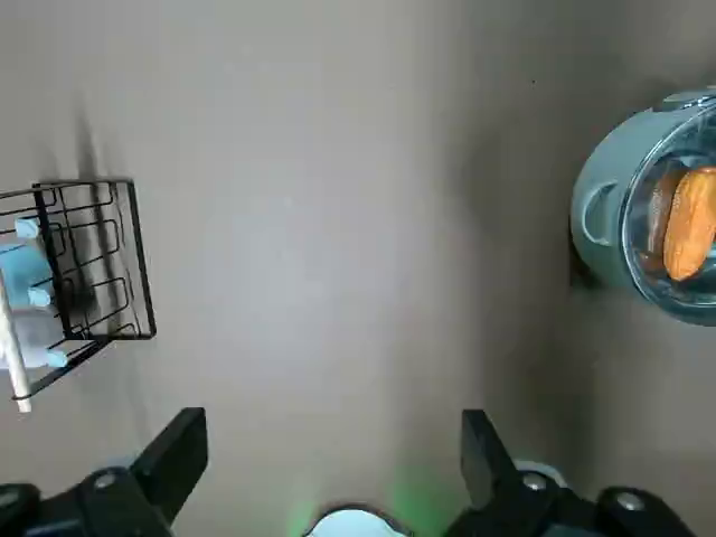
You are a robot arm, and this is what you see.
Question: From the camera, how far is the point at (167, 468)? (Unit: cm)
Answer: around 11.3 centimetres

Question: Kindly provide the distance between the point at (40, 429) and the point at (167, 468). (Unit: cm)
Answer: around 76.4 centimetres

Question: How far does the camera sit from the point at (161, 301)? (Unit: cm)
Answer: around 62.8 centimetres

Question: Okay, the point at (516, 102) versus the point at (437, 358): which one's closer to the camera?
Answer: the point at (516, 102)

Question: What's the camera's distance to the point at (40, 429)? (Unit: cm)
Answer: around 69.0 centimetres

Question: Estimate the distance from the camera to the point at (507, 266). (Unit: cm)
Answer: around 60.4 centimetres

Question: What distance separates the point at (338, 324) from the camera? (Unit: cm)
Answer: around 63.1 centimetres

